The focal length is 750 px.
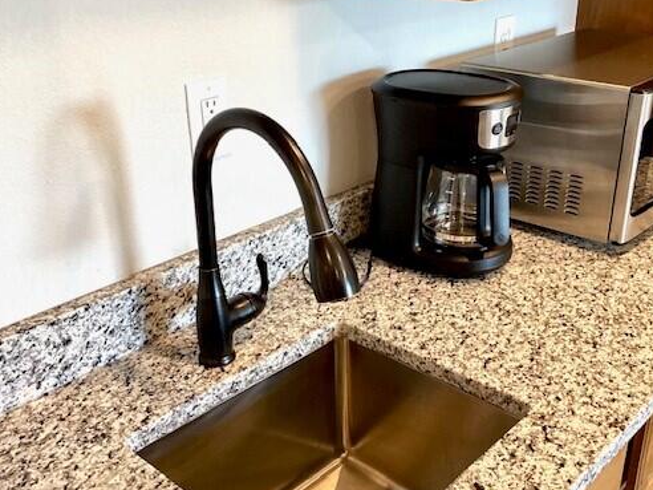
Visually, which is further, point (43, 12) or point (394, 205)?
point (394, 205)

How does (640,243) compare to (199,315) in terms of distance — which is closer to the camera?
(199,315)

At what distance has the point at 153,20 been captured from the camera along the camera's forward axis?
3.09 ft

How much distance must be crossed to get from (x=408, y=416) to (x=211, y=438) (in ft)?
0.91

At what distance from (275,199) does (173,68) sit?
11.0 inches

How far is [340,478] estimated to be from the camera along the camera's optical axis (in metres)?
1.15

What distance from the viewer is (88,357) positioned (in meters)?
0.97

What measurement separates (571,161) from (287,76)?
0.50 m

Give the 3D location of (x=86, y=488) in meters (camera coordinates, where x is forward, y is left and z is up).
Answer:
(0.80, 0.25, -0.26)

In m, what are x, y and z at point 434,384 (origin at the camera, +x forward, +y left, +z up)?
(1.01, -0.15, -0.19)

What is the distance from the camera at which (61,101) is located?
34.8 inches

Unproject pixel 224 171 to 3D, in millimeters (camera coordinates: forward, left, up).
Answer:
(1093, 146, 105)

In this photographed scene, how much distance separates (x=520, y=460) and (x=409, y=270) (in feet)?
1.56

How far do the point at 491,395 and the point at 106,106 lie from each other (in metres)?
0.59

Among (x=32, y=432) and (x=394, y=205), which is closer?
(x=32, y=432)

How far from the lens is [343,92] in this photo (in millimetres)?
1236

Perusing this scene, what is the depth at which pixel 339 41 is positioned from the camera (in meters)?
1.20

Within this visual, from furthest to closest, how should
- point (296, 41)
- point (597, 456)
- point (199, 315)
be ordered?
point (296, 41)
point (199, 315)
point (597, 456)

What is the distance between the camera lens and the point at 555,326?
3.47 feet

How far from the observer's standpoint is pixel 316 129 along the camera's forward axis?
47.8 inches

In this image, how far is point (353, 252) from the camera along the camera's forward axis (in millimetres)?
1295

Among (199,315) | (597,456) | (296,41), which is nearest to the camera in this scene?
(597,456)

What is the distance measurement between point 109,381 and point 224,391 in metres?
0.15
